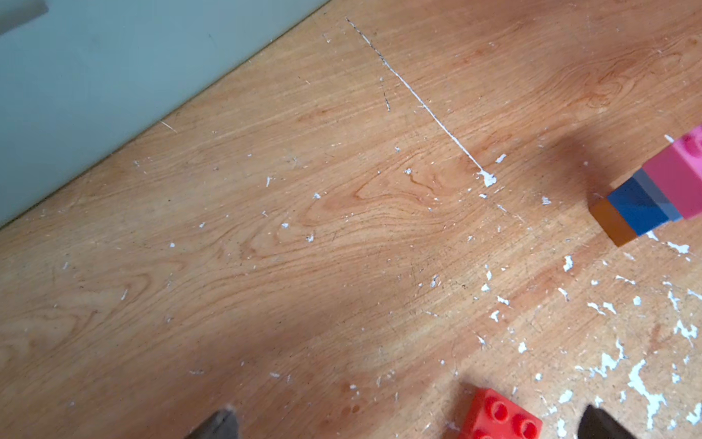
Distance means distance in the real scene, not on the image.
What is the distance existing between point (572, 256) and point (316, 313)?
0.172 m

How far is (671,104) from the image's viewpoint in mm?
265

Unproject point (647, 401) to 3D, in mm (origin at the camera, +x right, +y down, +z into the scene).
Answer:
(176, 102, 176)

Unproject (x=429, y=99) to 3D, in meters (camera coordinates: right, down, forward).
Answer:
(0.063, -0.087, 0.265)

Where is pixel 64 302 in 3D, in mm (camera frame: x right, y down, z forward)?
(-150, 42, 210)

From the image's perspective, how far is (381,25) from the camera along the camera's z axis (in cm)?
29.7

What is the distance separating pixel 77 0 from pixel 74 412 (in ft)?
0.583

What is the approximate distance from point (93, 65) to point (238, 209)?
0.093m

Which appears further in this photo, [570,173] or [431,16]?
[431,16]

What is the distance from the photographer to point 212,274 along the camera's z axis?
0.214 meters

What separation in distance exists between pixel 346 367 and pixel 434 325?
55 millimetres

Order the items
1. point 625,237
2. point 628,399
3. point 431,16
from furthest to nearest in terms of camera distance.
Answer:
point 431,16 → point 625,237 → point 628,399

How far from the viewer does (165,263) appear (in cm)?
21.7

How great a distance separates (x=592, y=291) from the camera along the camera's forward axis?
20.3cm

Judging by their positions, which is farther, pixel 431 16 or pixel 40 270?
pixel 431 16

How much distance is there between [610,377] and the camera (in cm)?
18.2

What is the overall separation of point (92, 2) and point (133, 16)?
0.73 inches

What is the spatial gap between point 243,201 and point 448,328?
148 millimetres

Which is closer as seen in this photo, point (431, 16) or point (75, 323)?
point (75, 323)

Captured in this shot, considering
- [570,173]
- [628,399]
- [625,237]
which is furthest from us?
[570,173]

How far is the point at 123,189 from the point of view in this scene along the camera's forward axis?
0.237m

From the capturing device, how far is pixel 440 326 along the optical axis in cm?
19.8

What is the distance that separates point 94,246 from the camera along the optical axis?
8.76 inches
